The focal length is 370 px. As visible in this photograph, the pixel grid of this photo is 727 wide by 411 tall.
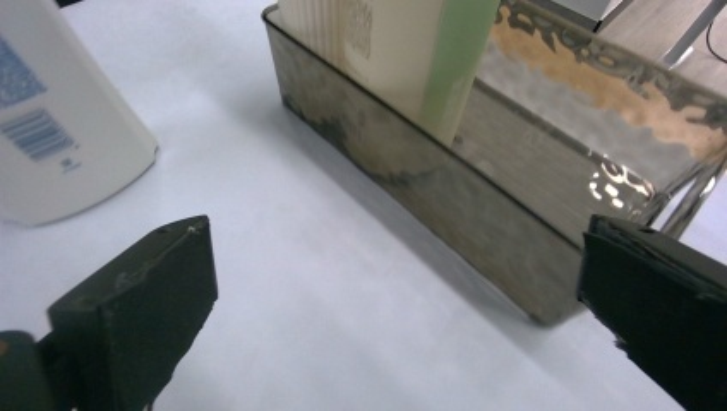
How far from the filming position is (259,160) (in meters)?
0.27

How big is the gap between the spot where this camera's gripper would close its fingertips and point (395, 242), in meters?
0.13

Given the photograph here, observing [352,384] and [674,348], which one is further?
[352,384]

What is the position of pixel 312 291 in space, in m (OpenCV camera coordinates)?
(-0.029, 0.051, 0.222)

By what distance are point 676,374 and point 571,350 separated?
0.17 metres

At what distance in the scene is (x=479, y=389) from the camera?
0.643 ft

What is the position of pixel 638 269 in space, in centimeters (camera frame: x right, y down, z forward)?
(5.2, 1.2, 7.0)

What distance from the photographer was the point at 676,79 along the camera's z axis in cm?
22.4

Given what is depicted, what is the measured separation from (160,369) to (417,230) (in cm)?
19.4

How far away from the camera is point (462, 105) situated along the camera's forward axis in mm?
222

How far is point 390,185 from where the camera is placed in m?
0.25

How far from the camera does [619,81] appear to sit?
9.67 inches

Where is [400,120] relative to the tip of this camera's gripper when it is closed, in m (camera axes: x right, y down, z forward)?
(0.011, -0.053, 0.084)

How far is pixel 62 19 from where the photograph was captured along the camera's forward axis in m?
0.19

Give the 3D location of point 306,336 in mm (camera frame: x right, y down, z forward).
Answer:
(-31, 73, 208)

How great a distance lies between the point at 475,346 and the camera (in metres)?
0.21

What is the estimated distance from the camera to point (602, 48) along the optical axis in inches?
9.52

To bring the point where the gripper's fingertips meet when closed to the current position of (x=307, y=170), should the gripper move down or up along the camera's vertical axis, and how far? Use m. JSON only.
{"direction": "up", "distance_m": 0.034}

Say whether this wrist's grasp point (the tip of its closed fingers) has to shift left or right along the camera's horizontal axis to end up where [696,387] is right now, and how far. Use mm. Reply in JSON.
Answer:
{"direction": "right", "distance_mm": 46}

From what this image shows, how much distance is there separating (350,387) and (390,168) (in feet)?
0.42

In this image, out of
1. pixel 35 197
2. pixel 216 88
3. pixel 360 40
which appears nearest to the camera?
pixel 360 40

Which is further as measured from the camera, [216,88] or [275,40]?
[216,88]

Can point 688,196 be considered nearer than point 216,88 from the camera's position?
Yes

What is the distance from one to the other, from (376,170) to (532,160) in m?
0.12

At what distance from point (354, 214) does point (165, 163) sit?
14.4cm

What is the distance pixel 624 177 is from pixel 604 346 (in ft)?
0.43

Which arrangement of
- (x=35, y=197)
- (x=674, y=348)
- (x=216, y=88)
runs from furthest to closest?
(x=216, y=88) → (x=35, y=197) → (x=674, y=348)
